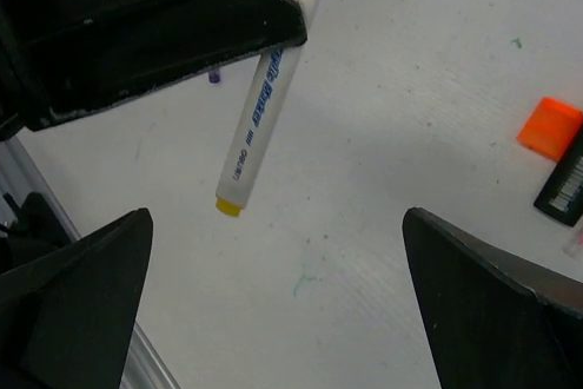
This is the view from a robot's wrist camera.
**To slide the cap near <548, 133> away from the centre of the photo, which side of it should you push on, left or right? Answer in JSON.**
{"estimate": "left"}

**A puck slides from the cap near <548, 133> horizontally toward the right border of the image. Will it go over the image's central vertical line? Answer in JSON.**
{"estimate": "no"}

